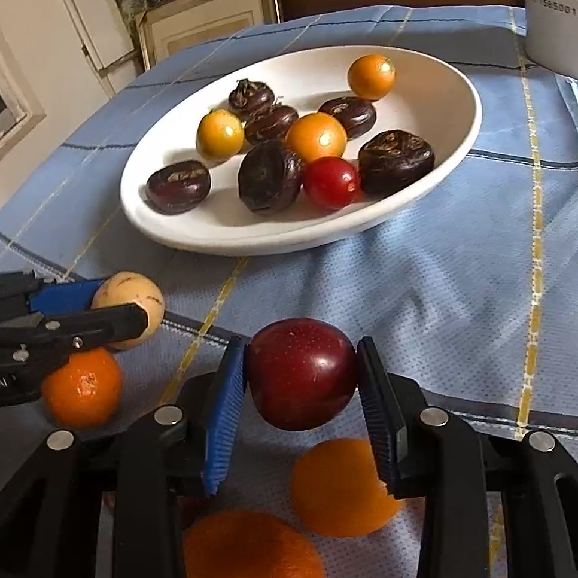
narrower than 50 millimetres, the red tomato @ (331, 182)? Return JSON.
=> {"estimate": true}
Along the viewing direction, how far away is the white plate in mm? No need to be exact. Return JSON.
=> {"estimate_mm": 239}
